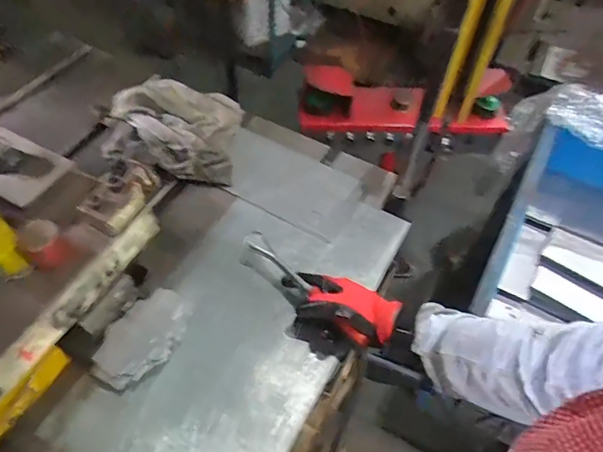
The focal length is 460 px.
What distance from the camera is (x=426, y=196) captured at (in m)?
1.923

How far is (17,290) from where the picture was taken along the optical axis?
0.510 metres

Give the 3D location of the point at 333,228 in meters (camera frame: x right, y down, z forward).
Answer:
(0.049, 0.003, 0.702)

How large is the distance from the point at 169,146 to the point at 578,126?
125.8 cm

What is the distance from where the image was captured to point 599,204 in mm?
1527

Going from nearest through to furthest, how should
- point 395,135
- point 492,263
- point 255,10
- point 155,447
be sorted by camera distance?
1. point 155,447
2. point 395,135
3. point 492,263
4. point 255,10

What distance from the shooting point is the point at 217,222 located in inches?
27.16

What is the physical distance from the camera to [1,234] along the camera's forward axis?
468 millimetres

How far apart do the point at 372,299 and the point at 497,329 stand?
15.5cm

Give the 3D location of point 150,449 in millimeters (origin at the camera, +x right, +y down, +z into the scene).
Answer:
(-170, 253, 522)

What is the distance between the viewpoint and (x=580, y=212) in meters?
1.521

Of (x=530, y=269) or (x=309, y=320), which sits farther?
(x=530, y=269)

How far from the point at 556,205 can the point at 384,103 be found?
742 mm

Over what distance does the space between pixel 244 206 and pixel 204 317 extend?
0.191 meters

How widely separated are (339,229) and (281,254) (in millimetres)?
102

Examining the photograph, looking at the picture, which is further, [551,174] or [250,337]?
[551,174]

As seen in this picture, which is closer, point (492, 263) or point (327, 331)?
point (327, 331)

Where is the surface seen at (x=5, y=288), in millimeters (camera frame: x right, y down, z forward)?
(-323, 68, 504)

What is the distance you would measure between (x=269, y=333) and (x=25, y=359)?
10.88 inches

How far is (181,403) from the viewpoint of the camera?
55.2 centimetres

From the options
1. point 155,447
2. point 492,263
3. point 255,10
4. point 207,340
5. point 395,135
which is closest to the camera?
point 155,447

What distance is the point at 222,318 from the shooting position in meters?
0.604

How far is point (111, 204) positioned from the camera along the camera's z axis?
1.702 feet
